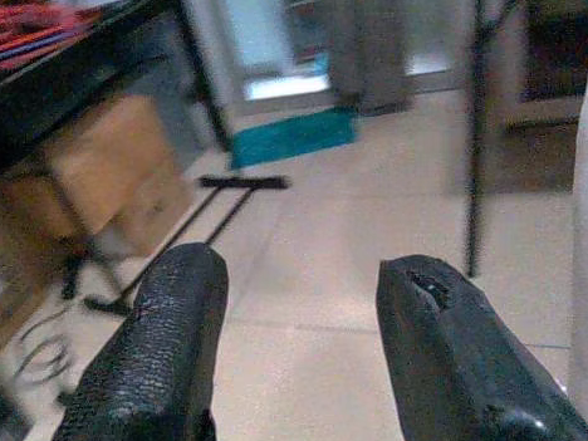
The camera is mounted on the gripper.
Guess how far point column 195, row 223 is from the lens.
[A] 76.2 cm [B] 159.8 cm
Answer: B
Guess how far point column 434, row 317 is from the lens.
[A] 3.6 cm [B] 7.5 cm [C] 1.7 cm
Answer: B
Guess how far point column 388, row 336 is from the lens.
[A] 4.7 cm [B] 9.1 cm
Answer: B
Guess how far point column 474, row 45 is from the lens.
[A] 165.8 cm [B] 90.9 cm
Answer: B
